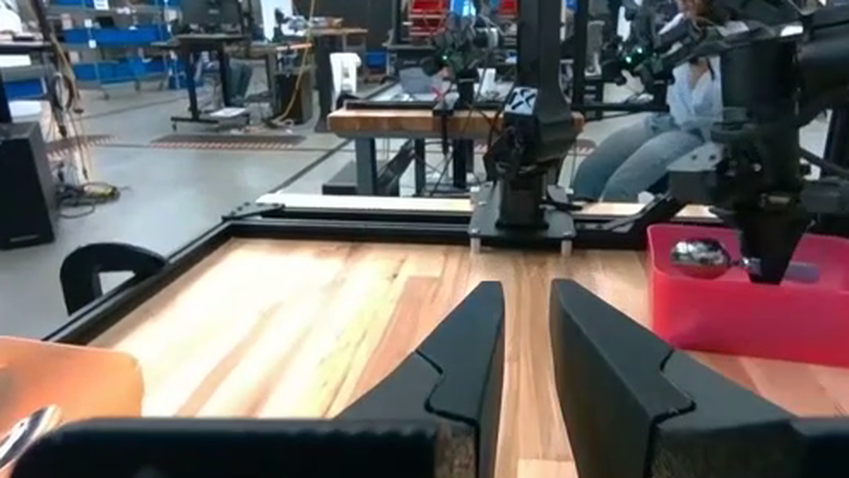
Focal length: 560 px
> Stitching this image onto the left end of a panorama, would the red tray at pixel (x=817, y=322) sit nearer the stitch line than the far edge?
Yes
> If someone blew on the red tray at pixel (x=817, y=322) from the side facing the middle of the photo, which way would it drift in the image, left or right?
Right
